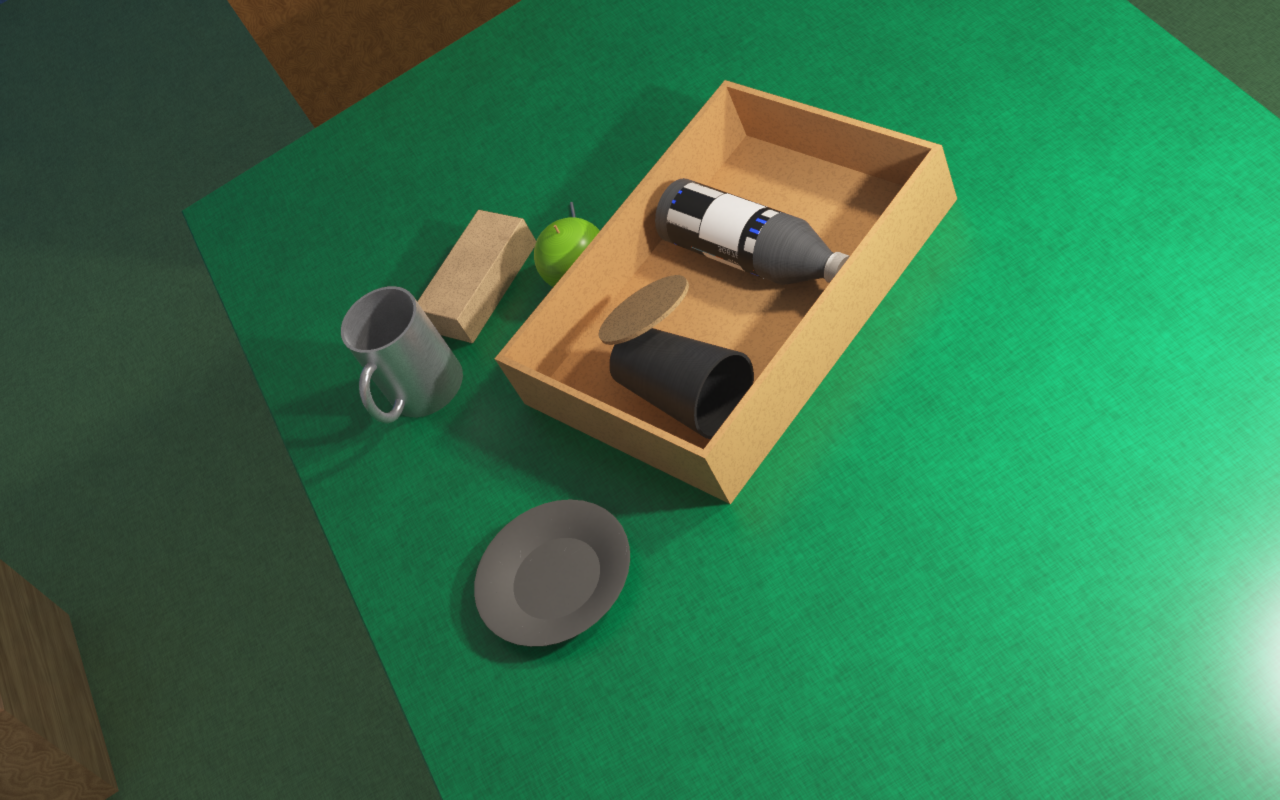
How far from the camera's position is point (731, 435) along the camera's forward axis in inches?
57.96

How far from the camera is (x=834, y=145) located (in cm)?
167.6

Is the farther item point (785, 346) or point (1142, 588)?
point (785, 346)

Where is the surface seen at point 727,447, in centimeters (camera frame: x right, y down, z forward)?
(7.6, 4.1, 147.4)

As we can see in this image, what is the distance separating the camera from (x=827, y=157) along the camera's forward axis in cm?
170.3

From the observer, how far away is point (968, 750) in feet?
4.274

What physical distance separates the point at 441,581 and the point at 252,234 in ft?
1.920

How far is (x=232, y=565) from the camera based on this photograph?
289.2 cm

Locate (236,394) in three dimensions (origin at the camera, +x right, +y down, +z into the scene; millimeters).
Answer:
(-743, -10, 3134)

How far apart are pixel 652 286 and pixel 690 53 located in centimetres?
38.6

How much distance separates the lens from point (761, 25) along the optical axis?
1.866 metres

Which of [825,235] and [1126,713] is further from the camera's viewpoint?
[825,235]

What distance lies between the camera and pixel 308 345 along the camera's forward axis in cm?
181.2

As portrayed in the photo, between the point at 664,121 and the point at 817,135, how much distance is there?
0.699ft

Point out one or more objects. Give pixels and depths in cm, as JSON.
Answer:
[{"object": "coaster", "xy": [643, 309], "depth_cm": 157.6}, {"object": "box", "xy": [476, 274], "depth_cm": 173.0}]

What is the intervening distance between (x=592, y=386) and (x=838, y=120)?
1.142ft

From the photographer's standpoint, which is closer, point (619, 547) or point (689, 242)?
point (619, 547)

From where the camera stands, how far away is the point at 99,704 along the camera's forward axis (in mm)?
2812
